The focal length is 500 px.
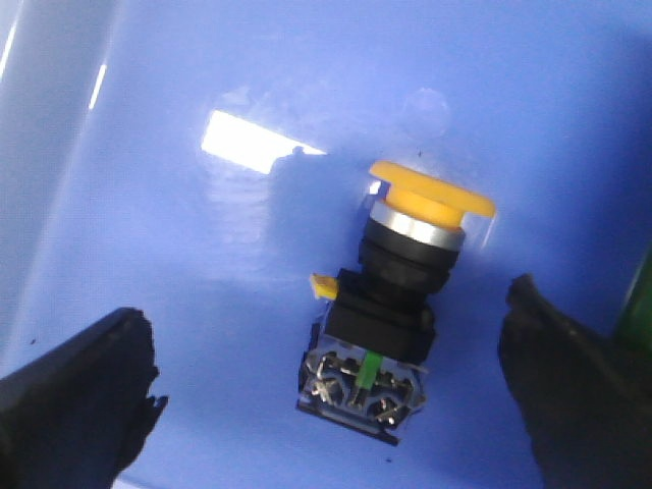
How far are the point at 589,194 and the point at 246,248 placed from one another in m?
0.112

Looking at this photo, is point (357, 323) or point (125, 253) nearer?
point (357, 323)

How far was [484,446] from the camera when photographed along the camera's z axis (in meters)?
0.170

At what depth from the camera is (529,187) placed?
0.530 feet

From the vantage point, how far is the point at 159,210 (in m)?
0.166

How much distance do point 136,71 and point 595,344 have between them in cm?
14.6

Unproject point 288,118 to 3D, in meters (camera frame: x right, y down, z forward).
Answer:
(-0.012, -0.034, 0.161)

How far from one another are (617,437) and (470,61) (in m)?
0.120

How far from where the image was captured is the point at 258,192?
165mm

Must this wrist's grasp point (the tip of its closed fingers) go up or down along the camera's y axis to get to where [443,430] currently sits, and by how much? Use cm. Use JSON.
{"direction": "down", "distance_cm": 3.6}

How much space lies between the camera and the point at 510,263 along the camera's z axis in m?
0.163

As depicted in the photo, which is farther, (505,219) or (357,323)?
(505,219)

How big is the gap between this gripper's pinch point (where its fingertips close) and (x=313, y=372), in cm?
3.2

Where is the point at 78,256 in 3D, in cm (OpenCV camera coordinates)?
(-8.2, 1.1, 16.9)

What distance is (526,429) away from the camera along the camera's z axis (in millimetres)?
100

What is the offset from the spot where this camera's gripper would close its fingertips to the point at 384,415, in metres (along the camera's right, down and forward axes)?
(0.017, 0.022, 0.028)

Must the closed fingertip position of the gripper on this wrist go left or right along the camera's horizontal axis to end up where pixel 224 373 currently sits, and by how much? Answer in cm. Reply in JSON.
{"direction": "left", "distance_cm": 3.4}

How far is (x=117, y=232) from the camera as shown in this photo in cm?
16.8

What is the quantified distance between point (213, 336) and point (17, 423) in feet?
0.344

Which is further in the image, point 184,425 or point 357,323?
point 184,425

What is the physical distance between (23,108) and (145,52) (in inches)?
1.54

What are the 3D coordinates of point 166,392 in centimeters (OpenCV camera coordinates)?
(-5.5, 5.8, 17.3)

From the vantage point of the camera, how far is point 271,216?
165mm

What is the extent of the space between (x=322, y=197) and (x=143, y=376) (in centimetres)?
8.1

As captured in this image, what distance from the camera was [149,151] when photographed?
16.3cm
